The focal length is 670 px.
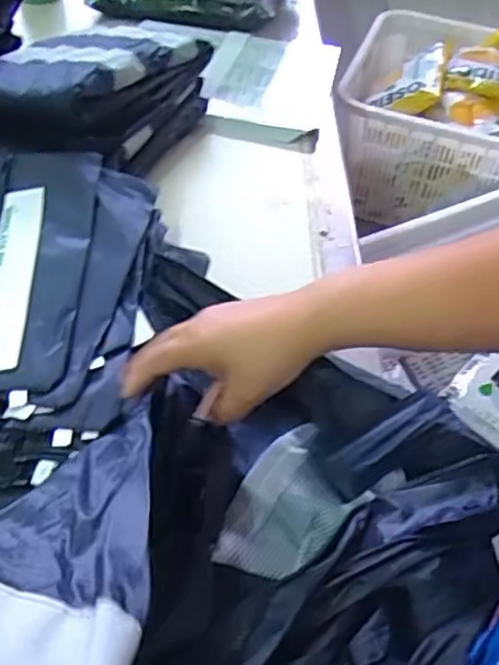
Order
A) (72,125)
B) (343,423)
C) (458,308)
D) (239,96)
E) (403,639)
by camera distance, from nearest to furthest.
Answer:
1. (458,308)
2. (403,639)
3. (343,423)
4. (72,125)
5. (239,96)

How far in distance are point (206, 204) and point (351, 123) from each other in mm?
1187

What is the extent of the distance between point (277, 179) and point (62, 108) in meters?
0.26

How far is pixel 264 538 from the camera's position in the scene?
19.25 inches

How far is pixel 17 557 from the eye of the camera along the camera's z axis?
1.035 feet

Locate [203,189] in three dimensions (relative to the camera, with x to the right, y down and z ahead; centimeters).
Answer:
(-5.3, -16.5, 76.1)

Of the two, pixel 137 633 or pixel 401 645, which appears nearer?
pixel 137 633

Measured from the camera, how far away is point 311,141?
837 mm

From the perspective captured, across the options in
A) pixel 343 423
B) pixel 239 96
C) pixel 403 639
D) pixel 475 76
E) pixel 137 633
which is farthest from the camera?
pixel 475 76

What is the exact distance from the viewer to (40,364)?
0.53 metres

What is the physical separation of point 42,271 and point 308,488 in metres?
0.30

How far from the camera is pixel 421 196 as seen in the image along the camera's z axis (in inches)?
78.01

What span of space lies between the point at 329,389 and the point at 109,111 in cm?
37.9

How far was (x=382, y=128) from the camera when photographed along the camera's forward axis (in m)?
1.84

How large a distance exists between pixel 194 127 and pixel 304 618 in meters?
0.59

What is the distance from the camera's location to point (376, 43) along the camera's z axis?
6.938ft

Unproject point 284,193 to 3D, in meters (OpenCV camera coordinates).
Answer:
(0.041, -0.163, 0.779)

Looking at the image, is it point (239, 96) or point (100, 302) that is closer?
point (100, 302)

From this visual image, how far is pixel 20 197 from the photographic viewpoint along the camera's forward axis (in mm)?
638

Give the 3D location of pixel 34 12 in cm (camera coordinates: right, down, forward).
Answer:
(-33.5, -49.9, 102.8)

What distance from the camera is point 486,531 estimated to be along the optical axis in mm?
452

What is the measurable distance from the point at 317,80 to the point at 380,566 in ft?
2.43

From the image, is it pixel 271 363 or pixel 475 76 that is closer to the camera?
pixel 271 363
